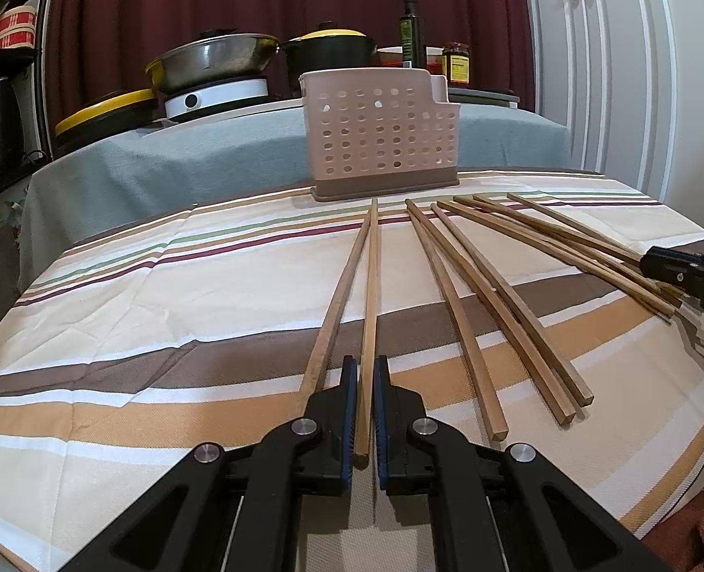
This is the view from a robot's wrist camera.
Camera-to-spot at pixel (477, 179) range (cm)? No need to be exact. -> 39 cm
Estimate depth: the spot at pixel (313, 210). (Unit: cm) No need to be exact. -> 32 cm
How far is the spot at pixel (513, 474) to the spot at pixel (119, 439) (cm)? No need to be exact. -> 16 cm
Which object, the spot at pixel (326, 181) or the spot at pixel (513, 474), has more distance to the camera? -> the spot at pixel (326, 181)
I need the actual distance from the spot at pixel (477, 179) to the spot at pixel (326, 181), not the on-screen one. (Unit: cm) No need to be exact. -> 21 cm
Estimate, in the real 3D scene, the distance from the spot at pixel (309, 220) to the spot at pixel (390, 221). (Unit: cm) No need to be exact. -> 8 cm
